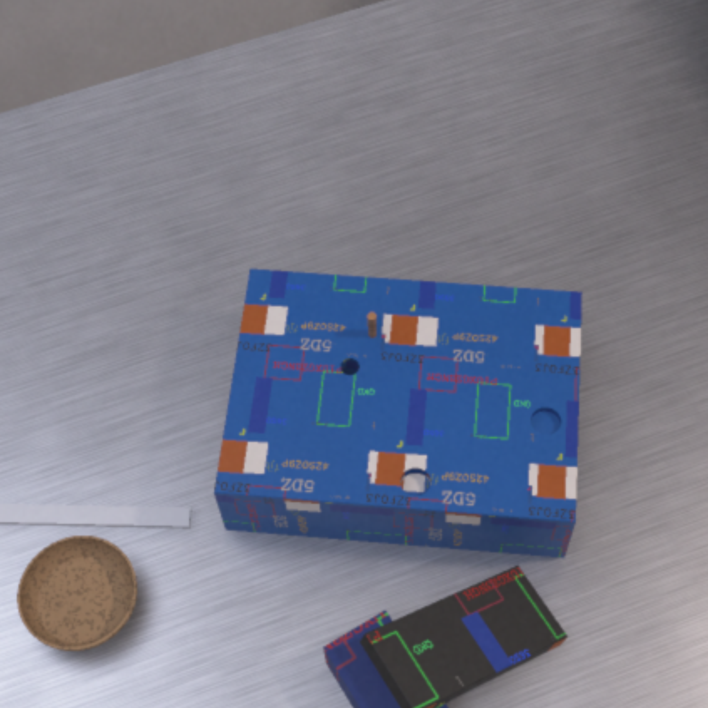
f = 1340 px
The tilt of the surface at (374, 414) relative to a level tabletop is 0°.
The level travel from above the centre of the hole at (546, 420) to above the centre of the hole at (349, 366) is 10.5 cm.
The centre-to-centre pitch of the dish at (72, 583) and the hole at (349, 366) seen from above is 17.8 cm.
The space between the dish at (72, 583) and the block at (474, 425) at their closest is 5.2 cm.
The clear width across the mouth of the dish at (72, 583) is 5.8 cm.
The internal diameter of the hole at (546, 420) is 1.6 cm.
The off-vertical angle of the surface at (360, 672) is 90°.
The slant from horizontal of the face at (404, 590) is 0°.
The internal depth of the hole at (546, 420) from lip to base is 0.5 cm.
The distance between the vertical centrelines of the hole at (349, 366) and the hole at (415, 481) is 7.4 cm.
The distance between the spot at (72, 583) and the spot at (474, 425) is 22.4 cm.
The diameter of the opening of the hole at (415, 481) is 1.5 cm.
